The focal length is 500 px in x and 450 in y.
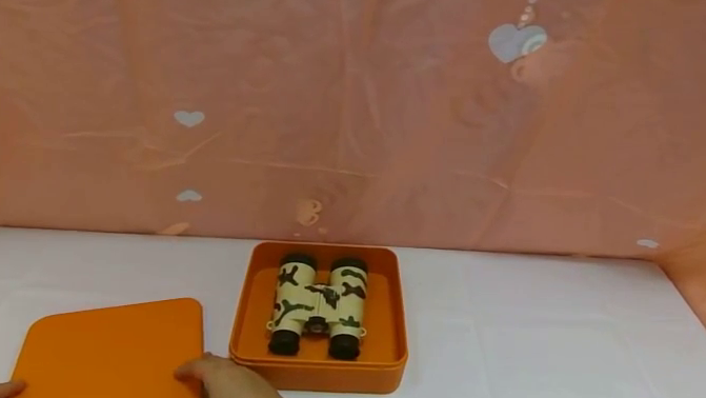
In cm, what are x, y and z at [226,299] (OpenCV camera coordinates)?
(-15.5, 13.7, 62.2)

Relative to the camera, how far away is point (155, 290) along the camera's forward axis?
2.059 feet

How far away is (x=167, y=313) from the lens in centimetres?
59.8

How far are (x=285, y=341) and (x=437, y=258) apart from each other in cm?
27.2

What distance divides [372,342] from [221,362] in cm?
18.8

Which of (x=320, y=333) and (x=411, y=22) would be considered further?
(x=320, y=333)

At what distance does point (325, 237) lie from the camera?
714 mm

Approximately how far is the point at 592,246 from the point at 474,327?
0.24m

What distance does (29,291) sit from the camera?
61.1cm

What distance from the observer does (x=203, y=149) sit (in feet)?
1.90

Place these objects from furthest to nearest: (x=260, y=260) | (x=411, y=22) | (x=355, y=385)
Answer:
(x=260, y=260)
(x=355, y=385)
(x=411, y=22)

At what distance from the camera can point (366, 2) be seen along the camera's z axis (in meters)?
0.45

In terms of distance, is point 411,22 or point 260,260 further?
point 260,260

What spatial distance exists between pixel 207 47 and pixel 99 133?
0.19 m

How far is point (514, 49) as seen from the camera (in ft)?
1.64

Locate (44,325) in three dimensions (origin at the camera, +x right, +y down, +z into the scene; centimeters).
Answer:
(-34.1, 15.5, 56.2)

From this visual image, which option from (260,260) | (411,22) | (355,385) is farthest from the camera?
(260,260)

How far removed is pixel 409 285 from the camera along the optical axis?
26.88 inches

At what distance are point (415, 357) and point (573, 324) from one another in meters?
0.22

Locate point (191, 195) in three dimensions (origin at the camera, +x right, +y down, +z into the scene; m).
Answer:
(-0.209, -0.006, 0.644)

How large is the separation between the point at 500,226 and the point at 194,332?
420mm

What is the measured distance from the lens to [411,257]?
2.407 ft
